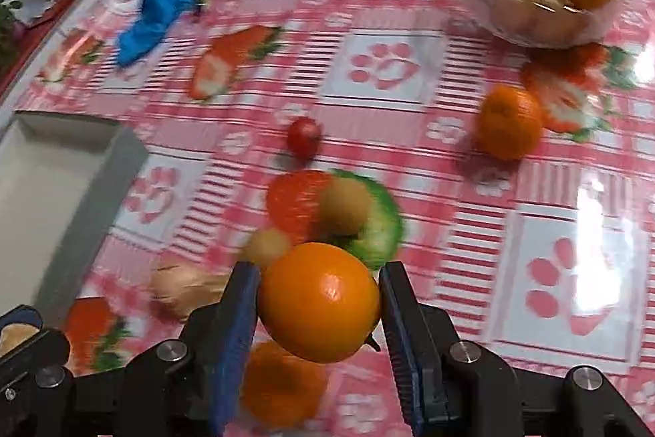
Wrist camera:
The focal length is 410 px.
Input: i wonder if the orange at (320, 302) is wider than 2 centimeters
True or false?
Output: true
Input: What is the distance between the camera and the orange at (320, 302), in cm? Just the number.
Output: 9.8
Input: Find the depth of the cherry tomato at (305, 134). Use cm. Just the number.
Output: 22.4
